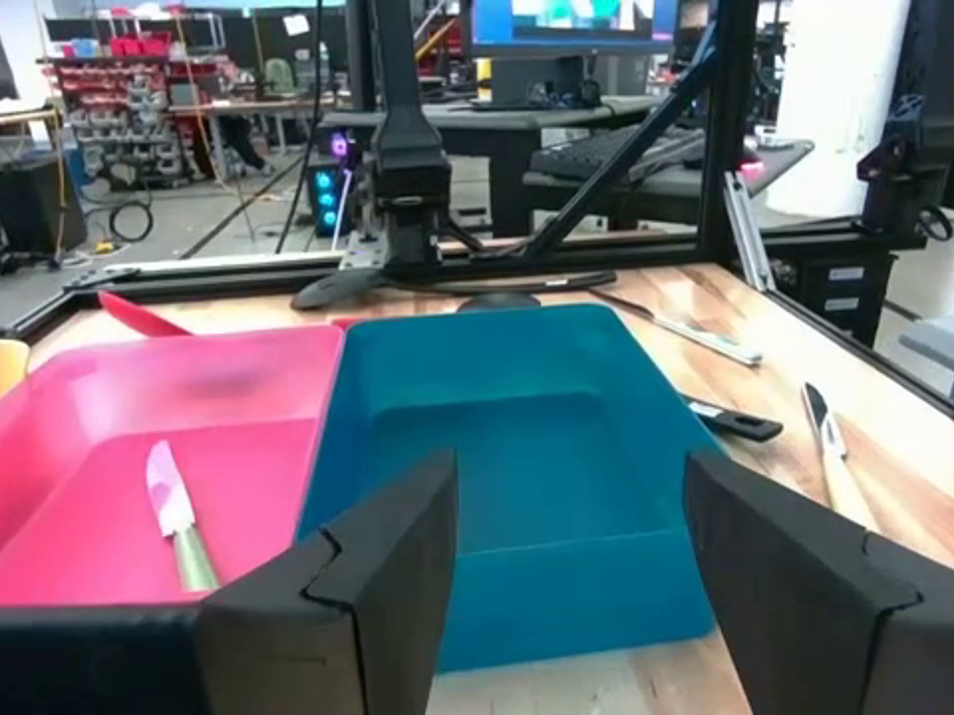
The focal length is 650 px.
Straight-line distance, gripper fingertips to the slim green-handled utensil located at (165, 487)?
37.8 centimetres.
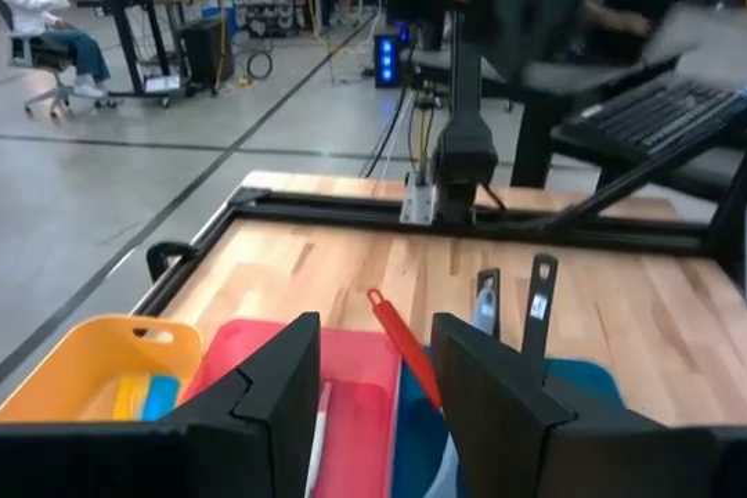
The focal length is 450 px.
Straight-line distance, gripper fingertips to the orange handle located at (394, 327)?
31.9 centimetres.
